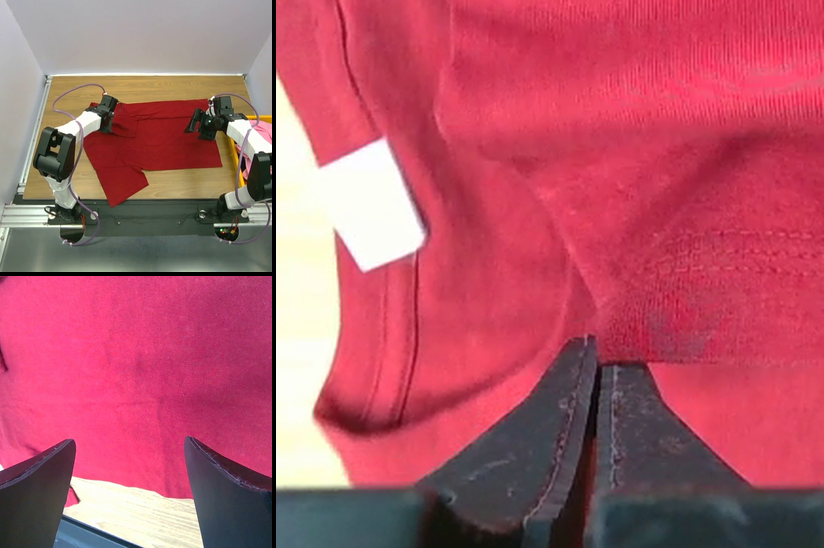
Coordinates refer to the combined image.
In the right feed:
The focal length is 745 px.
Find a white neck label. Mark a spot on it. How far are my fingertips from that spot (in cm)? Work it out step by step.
Where the fingertips would meet: at (604, 353), depth ~ 14.9 cm
White neck label: at (373, 209), depth ~ 18.4 cm
Ahead = object depth - fingertip depth = 18.4 - 14.9 = 3.5 cm
Right of the fingertips ~ -5.9 cm
Down from the fingertips ~ -3.2 cm
Total distance = sqrt(ahead**2 + right**2 + down**2) = sqrt(3.5**2 + (-5.9)**2 + (-3.2)**2) = 7.6 cm
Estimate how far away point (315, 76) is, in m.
0.175
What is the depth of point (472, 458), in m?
0.086
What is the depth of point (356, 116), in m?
0.175
